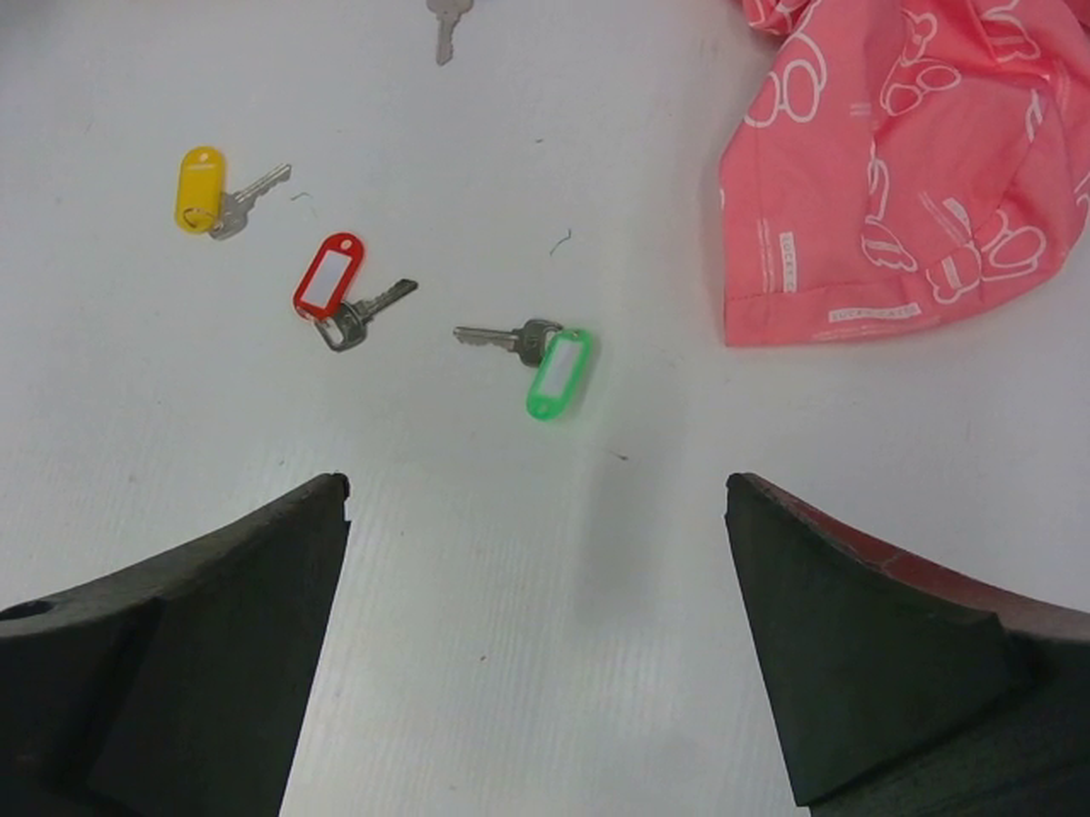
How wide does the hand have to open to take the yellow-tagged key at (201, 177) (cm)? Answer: Just about 2 cm.
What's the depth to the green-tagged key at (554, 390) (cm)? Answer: 30 cm.
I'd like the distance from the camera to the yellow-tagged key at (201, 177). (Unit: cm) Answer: Approximately 33 cm.
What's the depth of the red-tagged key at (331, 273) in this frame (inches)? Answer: 13 in, roughly.
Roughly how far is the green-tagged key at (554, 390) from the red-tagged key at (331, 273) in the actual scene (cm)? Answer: roughly 13 cm
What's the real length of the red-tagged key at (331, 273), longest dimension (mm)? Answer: around 46 mm
